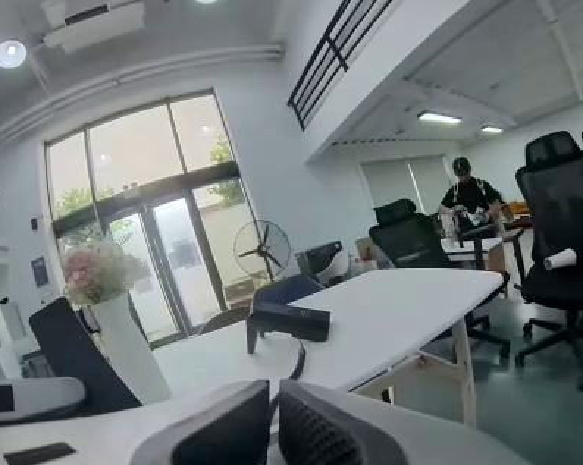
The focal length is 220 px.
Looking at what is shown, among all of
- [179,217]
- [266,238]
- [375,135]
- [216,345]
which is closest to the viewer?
[216,345]

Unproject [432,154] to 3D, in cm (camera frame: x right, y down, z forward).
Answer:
(357.1, -208.4, 523.1)

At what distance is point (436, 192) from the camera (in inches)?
199.28

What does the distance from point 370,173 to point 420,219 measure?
3.177m

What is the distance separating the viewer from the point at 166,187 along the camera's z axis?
3.521 m

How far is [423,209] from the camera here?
4.830 meters

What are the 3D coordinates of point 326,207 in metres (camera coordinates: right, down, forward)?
(0.632, -0.455, 4.039)

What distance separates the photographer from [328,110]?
3.062 m

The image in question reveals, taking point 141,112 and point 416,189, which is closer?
point 141,112

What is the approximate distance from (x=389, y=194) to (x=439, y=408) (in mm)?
4314

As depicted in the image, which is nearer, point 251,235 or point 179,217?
point 251,235

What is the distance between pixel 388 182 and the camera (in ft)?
15.083

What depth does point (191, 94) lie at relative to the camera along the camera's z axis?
3967 mm

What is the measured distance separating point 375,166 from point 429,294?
4553mm

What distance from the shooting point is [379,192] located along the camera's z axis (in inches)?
176.04

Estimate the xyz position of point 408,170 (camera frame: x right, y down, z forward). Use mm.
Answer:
(2673, -1472, 4868)

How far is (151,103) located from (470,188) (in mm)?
5258

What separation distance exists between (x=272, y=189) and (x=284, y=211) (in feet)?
1.405

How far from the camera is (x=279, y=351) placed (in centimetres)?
43.8

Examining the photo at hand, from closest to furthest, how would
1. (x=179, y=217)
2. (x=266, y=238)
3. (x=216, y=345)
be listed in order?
1. (x=216, y=345)
2. (x=266, y=238)
3. (x=179, y=217)

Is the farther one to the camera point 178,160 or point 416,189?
point 416,189

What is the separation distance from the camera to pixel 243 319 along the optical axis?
1.376m

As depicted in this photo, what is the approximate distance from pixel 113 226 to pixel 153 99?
101.67 inches
